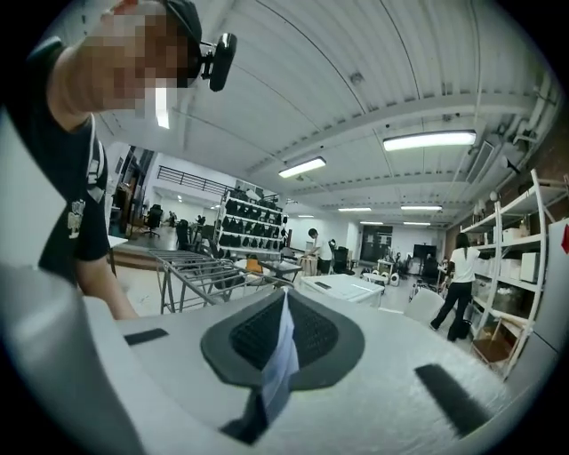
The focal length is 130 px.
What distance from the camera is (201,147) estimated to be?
2733 mm

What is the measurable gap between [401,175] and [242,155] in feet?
12.578

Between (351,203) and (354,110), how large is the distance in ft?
12.359

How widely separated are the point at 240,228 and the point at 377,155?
350.0 centimetres

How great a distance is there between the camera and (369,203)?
179.06 inches

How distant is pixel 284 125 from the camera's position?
191.4 centimetres

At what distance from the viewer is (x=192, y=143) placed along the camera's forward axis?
253.7 cm

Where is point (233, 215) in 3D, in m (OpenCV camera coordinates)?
(-1.315, -0.190, 3.203)

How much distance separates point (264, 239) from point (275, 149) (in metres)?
2.429

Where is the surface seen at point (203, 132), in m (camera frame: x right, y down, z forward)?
(-1.692, -1.845, 2.164)

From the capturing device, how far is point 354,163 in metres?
2.617

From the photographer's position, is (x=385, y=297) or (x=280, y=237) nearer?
(x=385, y=297)

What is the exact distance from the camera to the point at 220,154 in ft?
9.877

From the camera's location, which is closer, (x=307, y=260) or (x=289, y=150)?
(x=289, y=150)

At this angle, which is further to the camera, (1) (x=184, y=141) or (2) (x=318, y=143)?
(1) (x=184, y=141)

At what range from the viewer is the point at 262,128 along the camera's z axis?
202.9cm

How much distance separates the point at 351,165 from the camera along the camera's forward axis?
8.865ft
